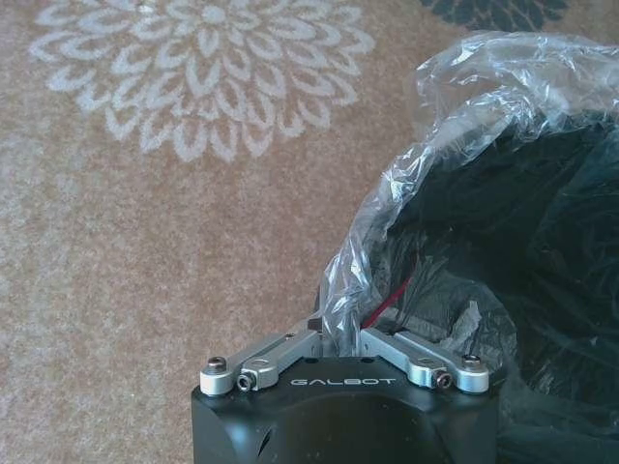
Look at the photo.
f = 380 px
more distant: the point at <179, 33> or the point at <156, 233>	the point at <179, 33>
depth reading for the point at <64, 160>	43.3 cm
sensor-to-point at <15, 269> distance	39.7 cm
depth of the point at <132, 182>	44.1 cm
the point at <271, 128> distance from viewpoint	48.8 cm
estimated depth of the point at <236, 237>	44.6 cm
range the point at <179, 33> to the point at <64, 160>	22.2 cm
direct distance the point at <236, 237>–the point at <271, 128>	15.1 cm
